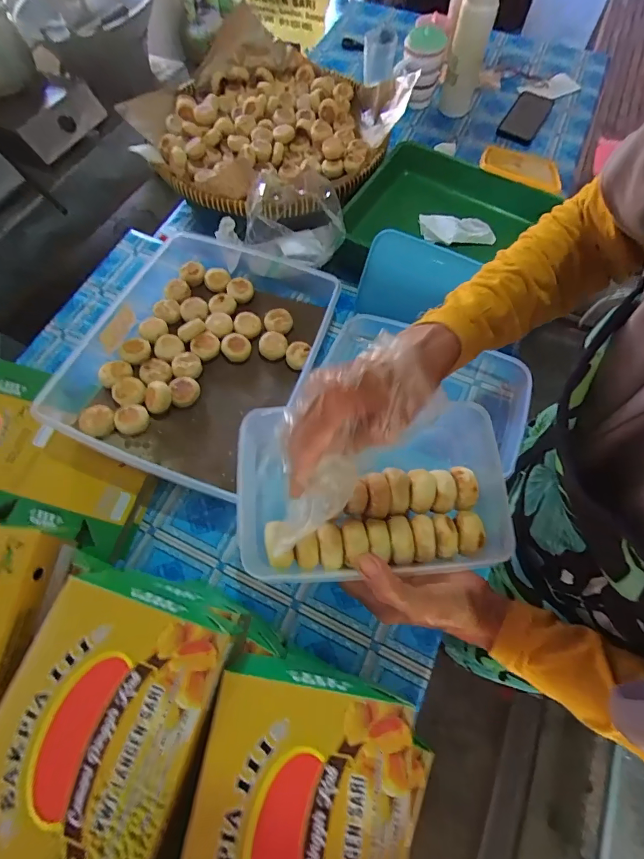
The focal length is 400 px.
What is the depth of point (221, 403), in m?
0.526
